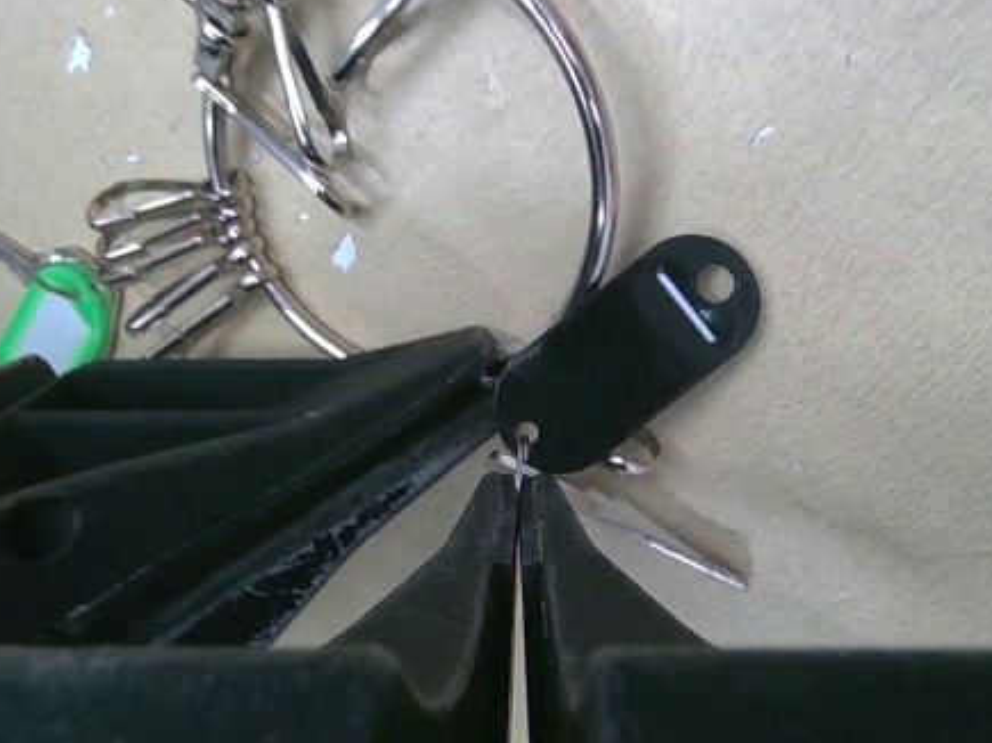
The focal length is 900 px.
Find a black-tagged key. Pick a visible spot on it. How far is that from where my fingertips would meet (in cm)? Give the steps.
Where the fingertips would meet: at (519, 490), depth ≈ 15.0 cm
Black-tagged key: at (676, 315), depth ≈ 14.6 cm
Ahead = object depth − fingertip depth = 14.6 − 15.0 = -0.4 cm
Right of the fingertips ≈ 2.5 cm
Down from the fingertips ≈ -2.9 cm
Straight-line distance = √(ahead² + right² + down²) = √((-0.4)² + 2.5² + (-2.9)²) = 3.8 cm
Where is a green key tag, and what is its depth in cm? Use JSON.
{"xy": [62, 324], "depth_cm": 20.6}
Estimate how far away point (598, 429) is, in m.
0.150
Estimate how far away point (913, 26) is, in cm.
12.6
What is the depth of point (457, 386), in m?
0.156
